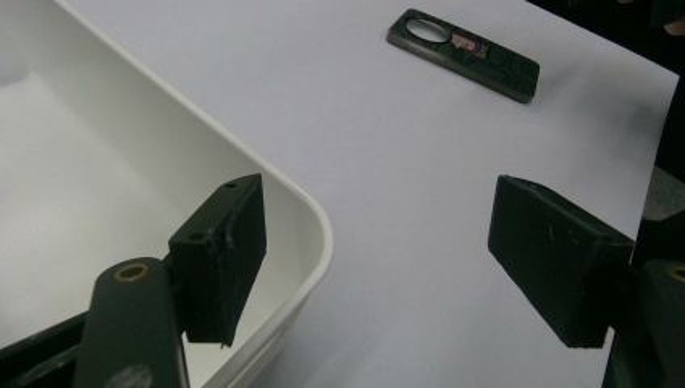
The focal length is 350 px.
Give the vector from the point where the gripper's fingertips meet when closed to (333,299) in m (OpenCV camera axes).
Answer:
(-0.015, 0.057, 0.086)

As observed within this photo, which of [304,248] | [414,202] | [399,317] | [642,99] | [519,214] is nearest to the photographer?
[519,214]

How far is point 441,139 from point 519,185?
8.37 inches

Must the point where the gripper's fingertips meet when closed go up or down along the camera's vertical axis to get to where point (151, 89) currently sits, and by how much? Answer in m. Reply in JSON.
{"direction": "up", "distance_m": 0.044}

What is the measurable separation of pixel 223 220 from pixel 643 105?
501mm

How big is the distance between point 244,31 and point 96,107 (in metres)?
0.182

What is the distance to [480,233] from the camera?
246 mm

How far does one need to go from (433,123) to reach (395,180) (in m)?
0.082

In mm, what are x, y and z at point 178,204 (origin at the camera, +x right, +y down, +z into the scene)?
(-93, 6, 198)

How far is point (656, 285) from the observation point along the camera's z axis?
0.060m

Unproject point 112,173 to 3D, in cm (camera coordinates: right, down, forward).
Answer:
(-14.1, -1.3, 21.4)

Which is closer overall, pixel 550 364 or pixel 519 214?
pixel 519 214

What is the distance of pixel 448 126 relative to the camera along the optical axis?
1.014ft

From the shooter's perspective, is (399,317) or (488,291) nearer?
(399,317)

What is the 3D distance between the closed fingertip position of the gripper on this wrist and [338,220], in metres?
0.119

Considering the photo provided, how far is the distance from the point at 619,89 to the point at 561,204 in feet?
1.456

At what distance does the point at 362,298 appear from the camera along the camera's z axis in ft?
0.660

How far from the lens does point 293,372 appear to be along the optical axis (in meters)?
0.171

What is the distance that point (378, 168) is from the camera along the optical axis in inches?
10.37

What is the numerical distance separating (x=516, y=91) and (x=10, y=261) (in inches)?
15.97

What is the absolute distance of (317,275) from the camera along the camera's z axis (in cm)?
10.1

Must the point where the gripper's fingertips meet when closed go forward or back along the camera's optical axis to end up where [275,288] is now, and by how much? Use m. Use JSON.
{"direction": "forward", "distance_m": 0.056}

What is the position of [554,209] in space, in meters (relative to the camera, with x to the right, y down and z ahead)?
(0.049, 0.003, 0.080)

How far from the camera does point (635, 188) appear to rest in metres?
0.307

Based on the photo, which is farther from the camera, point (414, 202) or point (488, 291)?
point (414, 202)

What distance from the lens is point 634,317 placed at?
64 mm

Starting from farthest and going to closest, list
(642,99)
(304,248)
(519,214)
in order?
1. (642,99)
2. (304,248)
3. (519,214)
